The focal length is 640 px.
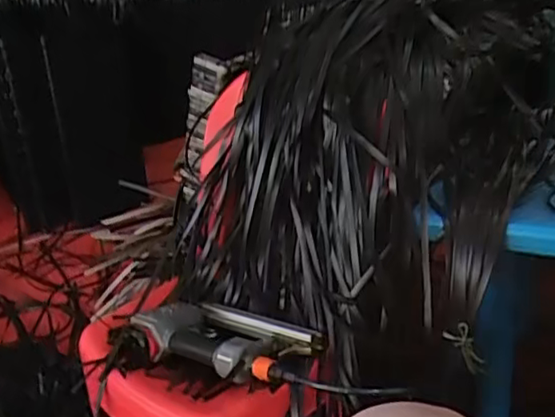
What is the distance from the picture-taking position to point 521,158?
0.978 meters

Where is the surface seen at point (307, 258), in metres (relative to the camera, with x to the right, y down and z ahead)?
(0.042, 0.070, 0.902)

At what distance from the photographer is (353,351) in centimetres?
84.4

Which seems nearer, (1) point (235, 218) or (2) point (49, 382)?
(1) point (235, 218)

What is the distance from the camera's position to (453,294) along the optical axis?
2.850ft

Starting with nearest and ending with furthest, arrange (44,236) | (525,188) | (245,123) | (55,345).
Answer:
(525,188) → (245,123) → (55,345) → (44,236)

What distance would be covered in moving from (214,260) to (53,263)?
1.078 m

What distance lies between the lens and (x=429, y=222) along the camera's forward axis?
0.864m

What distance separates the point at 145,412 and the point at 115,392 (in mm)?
66

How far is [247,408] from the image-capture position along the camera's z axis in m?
0.755

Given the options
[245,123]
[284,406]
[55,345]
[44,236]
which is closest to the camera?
[284,406]

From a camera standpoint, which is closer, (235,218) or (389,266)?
(389,266)

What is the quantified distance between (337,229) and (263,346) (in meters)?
0.188

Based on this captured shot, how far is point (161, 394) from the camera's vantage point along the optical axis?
32.70 inches

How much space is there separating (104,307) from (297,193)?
23.21 inches

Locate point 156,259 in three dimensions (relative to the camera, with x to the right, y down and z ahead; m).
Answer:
(-0.231, 0.097, 1.219)

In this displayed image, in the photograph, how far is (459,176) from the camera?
96.1 cm

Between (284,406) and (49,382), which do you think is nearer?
(284,406)

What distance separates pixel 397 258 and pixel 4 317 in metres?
1.166

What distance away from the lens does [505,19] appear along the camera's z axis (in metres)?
1.198

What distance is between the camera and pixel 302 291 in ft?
3.009

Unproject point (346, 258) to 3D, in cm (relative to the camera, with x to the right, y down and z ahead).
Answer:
(9.1, 6.5, 84.5)

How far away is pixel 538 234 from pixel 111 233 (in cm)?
74.3
